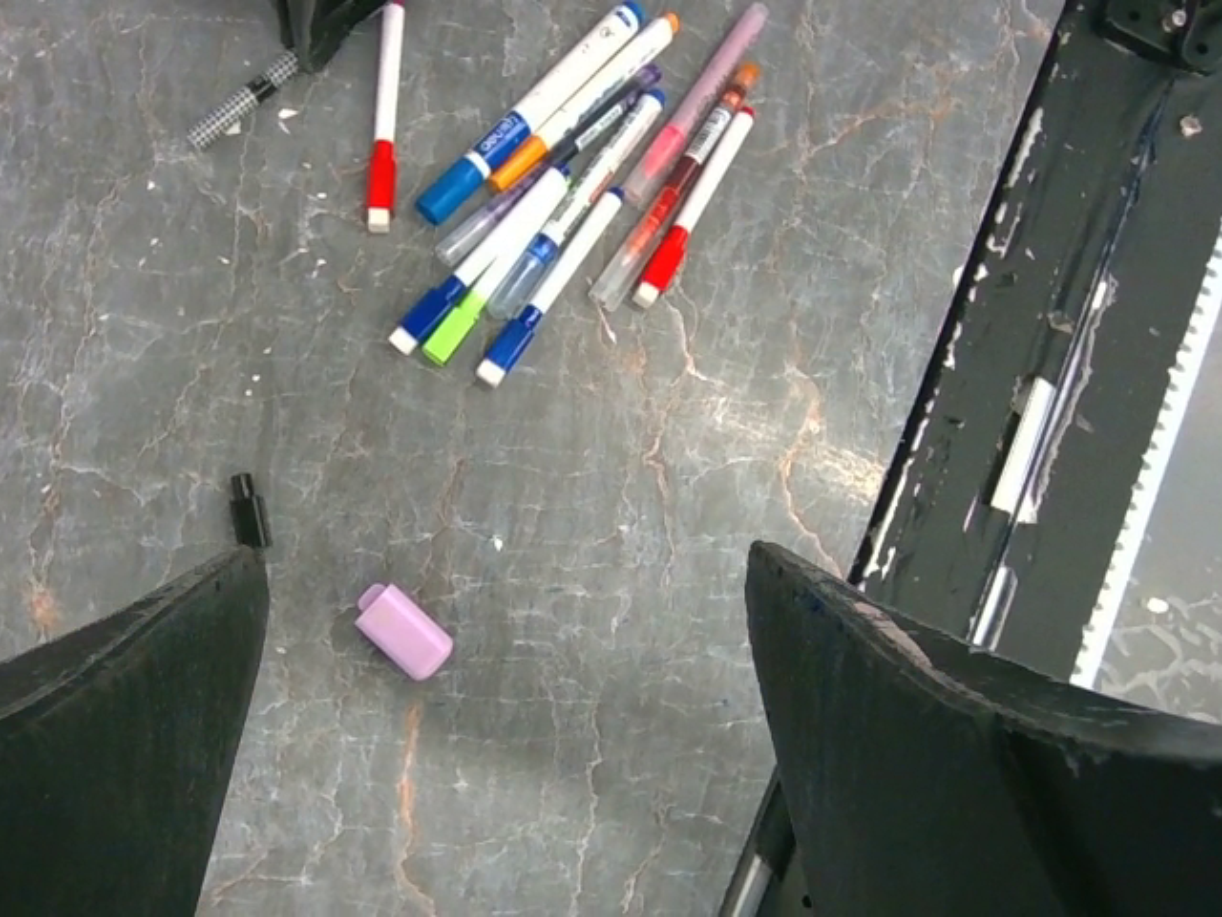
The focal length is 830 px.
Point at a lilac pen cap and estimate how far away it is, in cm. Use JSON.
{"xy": [396, 625], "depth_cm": 35.2}
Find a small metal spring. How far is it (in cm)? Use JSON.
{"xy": [239, 106], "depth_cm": 37.7}
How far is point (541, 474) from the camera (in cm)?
38.1
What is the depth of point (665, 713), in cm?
37.8
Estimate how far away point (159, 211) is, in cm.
37.2
